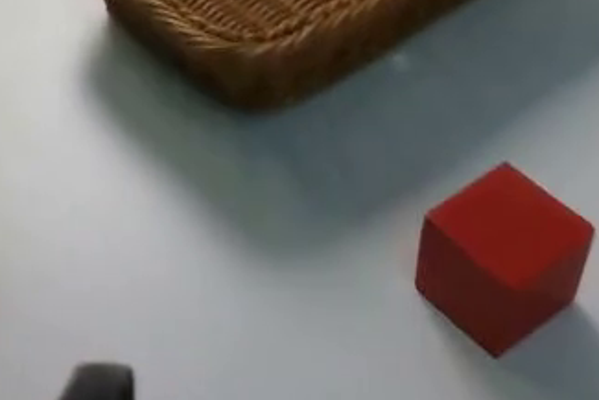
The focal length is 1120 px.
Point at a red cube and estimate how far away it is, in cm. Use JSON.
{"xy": [504, 246], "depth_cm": 44.7}
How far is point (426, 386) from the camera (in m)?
0.464
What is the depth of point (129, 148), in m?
0.574
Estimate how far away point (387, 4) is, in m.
0.547
